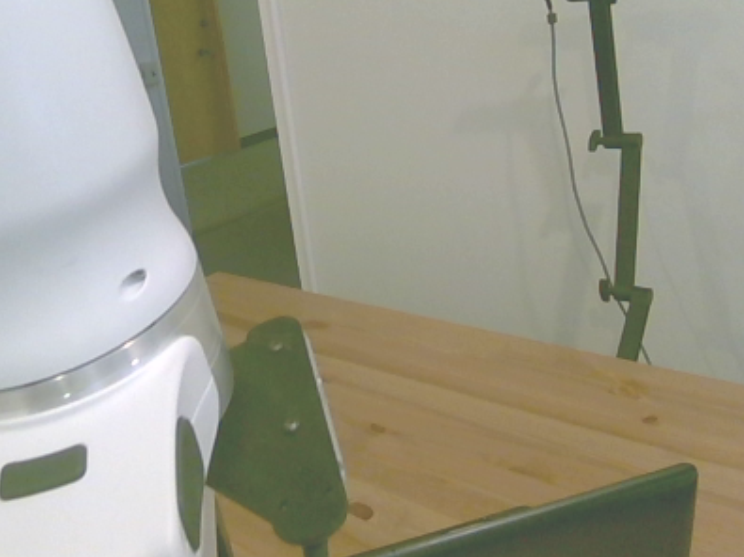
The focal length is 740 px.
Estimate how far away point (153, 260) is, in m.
0.206
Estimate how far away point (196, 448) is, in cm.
20.6
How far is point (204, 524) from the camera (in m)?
0.270
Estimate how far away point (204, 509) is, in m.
0.276
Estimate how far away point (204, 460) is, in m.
0.300
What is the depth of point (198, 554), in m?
0.249
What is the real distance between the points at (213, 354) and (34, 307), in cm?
6.4
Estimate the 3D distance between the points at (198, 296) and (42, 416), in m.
0.055
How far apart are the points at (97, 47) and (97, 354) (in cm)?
8.0
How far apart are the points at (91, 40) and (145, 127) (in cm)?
3.0
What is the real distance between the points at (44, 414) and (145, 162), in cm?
7.1
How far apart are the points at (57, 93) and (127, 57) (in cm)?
3.0
